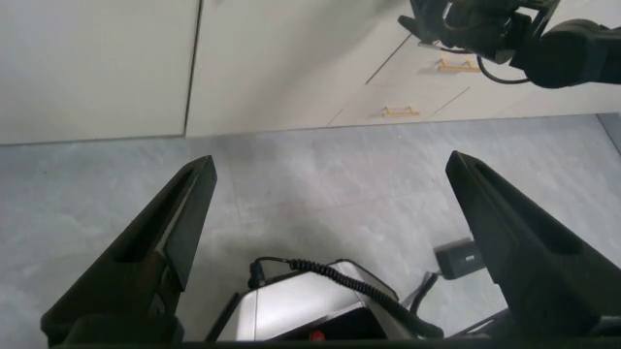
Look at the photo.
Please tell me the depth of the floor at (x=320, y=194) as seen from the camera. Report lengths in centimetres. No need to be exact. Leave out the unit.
96
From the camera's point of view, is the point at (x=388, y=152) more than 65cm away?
Yes
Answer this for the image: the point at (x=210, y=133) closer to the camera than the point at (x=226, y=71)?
No
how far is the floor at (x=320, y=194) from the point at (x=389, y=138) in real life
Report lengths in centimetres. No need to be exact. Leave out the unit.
39
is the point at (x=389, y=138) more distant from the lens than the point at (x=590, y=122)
No
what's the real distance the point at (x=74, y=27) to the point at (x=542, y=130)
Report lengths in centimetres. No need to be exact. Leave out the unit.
198
